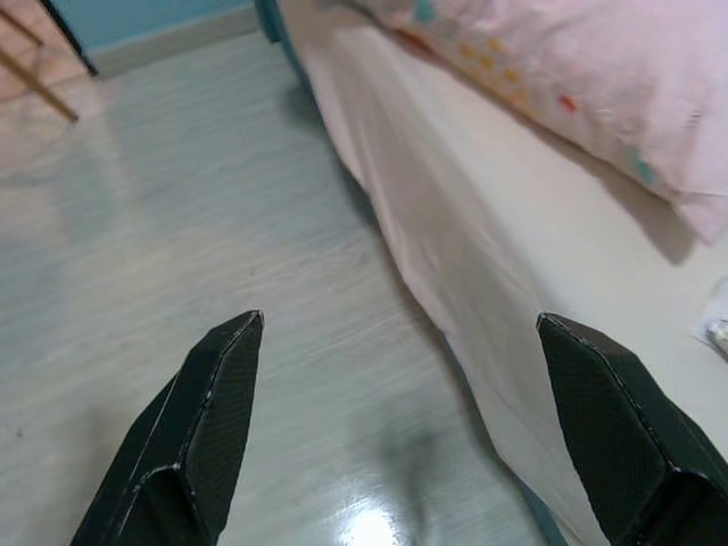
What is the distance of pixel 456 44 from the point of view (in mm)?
392

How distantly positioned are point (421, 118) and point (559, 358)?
1.194 ft

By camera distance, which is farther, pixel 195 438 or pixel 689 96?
pixel 689 96

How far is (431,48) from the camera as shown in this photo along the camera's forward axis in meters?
0.430

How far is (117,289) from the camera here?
858 millimetres

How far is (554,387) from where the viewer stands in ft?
0.345

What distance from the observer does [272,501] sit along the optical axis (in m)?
0.676

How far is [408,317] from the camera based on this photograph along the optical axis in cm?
80.8

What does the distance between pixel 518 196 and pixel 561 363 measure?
30.4 cm

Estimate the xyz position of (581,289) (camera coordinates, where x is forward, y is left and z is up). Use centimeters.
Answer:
(34.0, -16.0, -1.7)

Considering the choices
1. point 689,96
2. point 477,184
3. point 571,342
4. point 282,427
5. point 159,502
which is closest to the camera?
point 159,502

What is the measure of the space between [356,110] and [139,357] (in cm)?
58.8

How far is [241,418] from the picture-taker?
0.091 meters

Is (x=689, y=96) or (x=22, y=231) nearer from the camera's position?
(x=689, y=96)

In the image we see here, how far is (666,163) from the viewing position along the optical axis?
1.044 feet

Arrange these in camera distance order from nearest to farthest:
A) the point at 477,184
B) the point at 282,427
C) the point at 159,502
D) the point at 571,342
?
the point at 159,502
the point at 571,342
the point at 477,184
the point at 282,427

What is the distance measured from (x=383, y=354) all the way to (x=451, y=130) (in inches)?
17.95

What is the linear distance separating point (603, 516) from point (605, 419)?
0.018m

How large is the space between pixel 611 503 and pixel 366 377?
697 millimetres

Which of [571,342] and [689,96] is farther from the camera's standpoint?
[689,96]

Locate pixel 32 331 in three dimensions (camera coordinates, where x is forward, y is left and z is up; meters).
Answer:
(0.836, 0.618, -0.120)

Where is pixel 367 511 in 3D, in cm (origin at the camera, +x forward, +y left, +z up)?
(66.0, -0.1, -35.5)

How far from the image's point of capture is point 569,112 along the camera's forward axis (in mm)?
344
